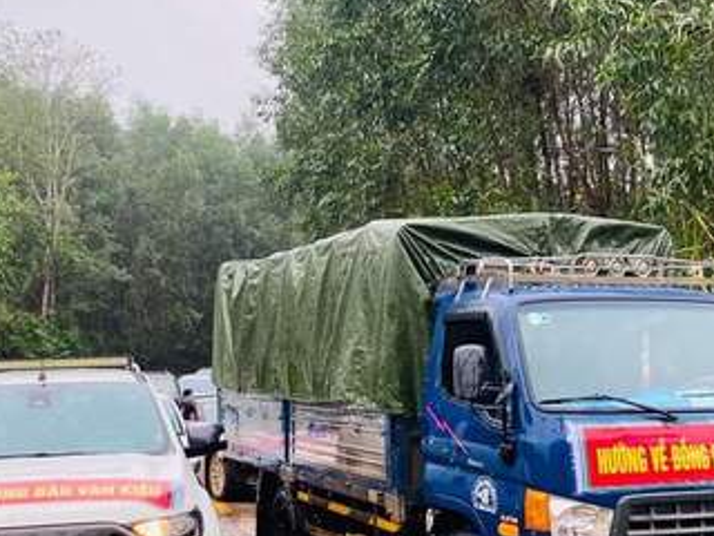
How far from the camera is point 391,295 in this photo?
7711mm

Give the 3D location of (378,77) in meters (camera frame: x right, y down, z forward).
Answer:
(0.33, -3.02, 18.89)

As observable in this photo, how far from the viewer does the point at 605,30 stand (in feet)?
42.5

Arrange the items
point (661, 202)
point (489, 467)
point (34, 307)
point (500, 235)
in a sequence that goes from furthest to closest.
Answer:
point (34, 307) > point (661, 202) > point (500, 235) > point (489, 467)

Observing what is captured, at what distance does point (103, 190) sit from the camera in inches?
1631

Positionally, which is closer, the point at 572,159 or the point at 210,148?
the point at 572,159

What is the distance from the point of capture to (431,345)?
7445mm

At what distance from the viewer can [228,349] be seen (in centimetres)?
1176

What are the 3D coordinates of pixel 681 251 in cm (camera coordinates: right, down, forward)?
(345, -17, 1268)

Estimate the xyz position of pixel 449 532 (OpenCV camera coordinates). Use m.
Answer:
(0.56, 1.60, 7.08)

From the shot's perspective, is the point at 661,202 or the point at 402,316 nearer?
the point at 402,316

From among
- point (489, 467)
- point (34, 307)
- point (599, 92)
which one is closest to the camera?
point (489, 467)

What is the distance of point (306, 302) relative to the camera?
9.24m

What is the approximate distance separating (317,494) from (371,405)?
1.65m

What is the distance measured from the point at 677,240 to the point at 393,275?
6242 millimetres

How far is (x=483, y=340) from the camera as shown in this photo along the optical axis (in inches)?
274

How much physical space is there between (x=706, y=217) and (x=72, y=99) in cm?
3187

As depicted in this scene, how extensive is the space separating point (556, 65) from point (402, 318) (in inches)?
404

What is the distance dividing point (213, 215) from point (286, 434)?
33.4 m

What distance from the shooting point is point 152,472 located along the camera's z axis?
18.9 ft

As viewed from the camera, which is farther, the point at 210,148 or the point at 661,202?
the point at 210,148

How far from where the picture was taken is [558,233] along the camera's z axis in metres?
8.29

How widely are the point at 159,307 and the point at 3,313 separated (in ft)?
31.0
